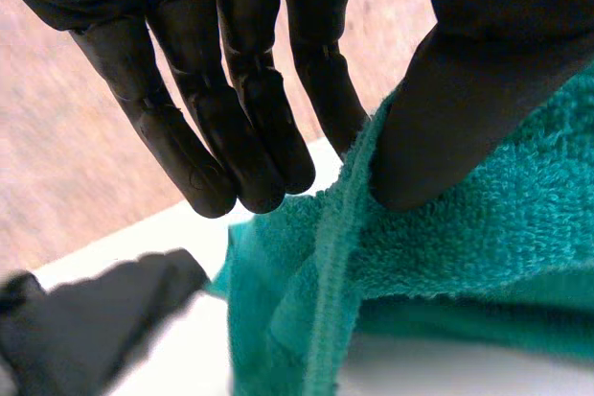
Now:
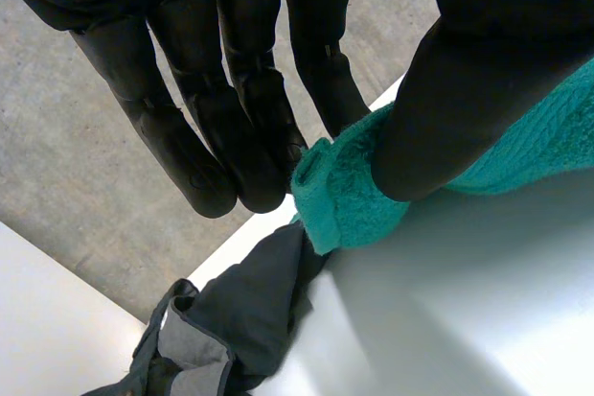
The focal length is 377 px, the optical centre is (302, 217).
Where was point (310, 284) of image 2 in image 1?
[158, 328]
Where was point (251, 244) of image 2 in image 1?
[131, 254]
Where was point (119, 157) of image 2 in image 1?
[10, 111]
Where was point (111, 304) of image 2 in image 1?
out of view
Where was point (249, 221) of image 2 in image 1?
[143, 226]
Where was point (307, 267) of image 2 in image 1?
[160, 309]
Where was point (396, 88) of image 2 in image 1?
hidden
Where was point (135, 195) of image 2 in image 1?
[17, 158]
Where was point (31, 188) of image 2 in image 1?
out of view
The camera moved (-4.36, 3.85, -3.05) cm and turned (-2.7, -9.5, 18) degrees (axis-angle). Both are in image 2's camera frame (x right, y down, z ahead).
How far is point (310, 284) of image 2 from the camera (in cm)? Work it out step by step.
In image 1: (158, 328)
Lens distortion: small
Corrected for the turn = (158, 328) rotated by (2.7, 9.5, -18) degrees = (262, 333)
Shift in y = 333 − 284 = 49 px
Pixels from centre = 333 − 217 = 116 px
Depth = (focal length × move down − pixels from centre × move ahead) / shift = (377 × 3.85 − 116 × (-3.05)) / 49 = (1451.45 − (-353.8)) / 49 = 1805.25 / 49 = 36.8 cm
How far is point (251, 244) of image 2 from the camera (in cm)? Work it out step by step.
In image 1: (131, 254)
Lens distortion: small
Corrected for the turn = (131, 254) rotated by (2.7, 9.5, -18) degrees = (217, 273)
Shift in x = 217 − 251 = -34 px
Pixels from centre = 217 − 302 = -85 px
Depth = (focal length × move right − pixels from centre × move ahead) / shift = (377 × (-4.36) − (-85) × (-3.05)) / (-34) = (-1643.72 − 259.25) / (-34) = -1902.97 / (-34) = 56.0 cm
